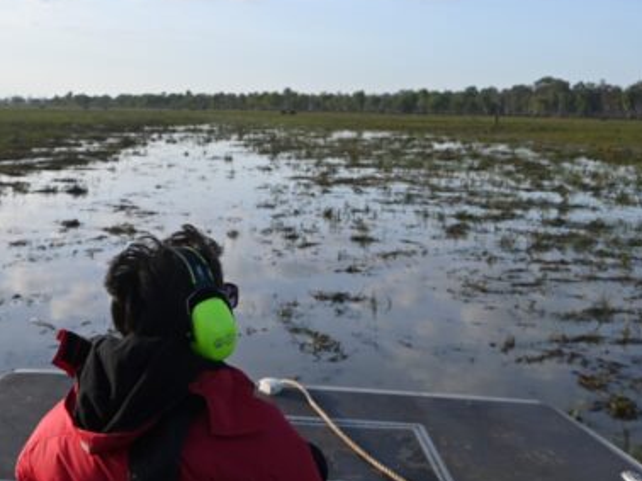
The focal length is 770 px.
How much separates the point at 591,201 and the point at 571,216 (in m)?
3.12

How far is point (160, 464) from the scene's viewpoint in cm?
240

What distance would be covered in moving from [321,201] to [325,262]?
6.76 meters

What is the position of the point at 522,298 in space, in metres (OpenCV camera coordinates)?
(2.87, 0.82, 11.56)

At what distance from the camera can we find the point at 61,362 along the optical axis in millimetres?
2692

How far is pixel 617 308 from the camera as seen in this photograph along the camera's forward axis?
36.9 ft

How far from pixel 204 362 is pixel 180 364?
0.32 feet

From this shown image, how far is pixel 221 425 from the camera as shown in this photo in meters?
2.45

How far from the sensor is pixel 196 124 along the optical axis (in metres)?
69.9

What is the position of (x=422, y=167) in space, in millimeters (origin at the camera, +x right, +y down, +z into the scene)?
(3811, -2818, 30053)

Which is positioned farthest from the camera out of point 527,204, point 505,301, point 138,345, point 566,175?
point 566,175

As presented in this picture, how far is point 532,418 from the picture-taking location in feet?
15.6

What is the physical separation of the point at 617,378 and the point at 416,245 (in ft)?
21.4

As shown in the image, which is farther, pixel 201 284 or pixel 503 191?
pixel 503 191

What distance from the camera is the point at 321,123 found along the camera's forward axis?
75585 mm

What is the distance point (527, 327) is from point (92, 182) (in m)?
16.0

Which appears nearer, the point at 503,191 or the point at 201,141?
the point at 503,191

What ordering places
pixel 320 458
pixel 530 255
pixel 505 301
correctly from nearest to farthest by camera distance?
pixel 320 458, pixel 505 301, pixel 530 255

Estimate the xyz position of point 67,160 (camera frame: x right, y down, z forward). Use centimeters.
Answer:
(-1024, -321, 3017)

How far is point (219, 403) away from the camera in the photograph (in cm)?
247

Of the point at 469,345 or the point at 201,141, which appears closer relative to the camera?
the point at 469,345

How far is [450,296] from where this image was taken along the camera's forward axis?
1147cm

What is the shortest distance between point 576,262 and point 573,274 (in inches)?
38.5
